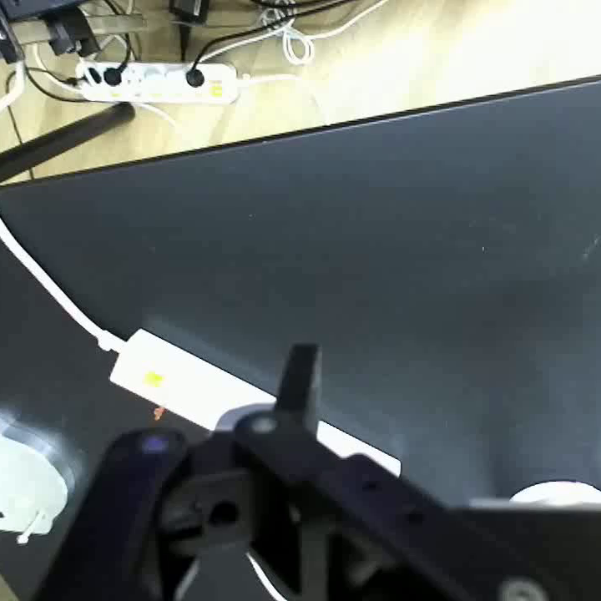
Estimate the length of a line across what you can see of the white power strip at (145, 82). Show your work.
Physical size ≈ 32.0 cm
Endpoints: (81, 81), (238, 84)
Size in the image = √((238 - 81)² + (84 - 81)²) = 157 px
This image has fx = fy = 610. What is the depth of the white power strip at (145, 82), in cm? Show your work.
Distance from the camera = focal length · physical size / size in the image = 610 · 32.0 / 157 = 124.3 cm
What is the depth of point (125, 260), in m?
0.61
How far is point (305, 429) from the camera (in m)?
0.12
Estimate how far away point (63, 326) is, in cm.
65.7
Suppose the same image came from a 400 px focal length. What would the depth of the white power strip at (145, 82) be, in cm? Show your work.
Distance from the camera = focal length · physical size / size in the image = 400 · 32.0 / 157 = 81.5 cm
